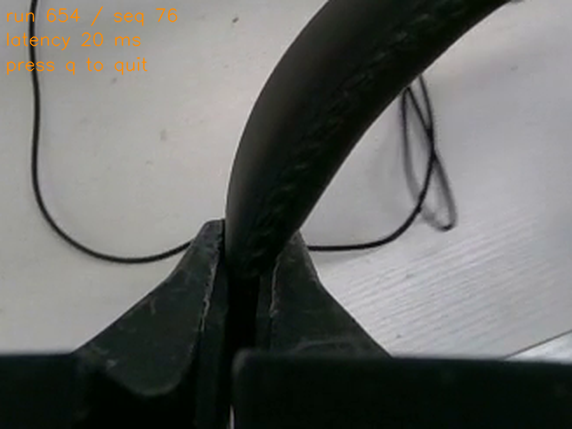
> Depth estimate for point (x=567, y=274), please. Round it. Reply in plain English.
Somewhere near 0.44 meters.
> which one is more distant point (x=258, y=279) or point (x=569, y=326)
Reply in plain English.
It would be point (x=569, y=326).
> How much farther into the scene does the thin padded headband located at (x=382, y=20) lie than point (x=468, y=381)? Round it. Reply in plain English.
Around 0.06 meters, I think.
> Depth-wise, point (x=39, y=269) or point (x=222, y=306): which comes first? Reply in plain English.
Point (x=222, y=306) is nearer.
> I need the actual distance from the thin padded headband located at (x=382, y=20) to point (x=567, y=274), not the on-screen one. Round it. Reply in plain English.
It comes to 0.39 meters.
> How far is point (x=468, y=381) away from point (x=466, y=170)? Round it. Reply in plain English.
Straight line: 0.42 meters.
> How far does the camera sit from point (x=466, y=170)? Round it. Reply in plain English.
About 0.44 meters from the camera.
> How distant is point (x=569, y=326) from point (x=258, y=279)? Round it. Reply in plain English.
Best guess: 0.38 meters.
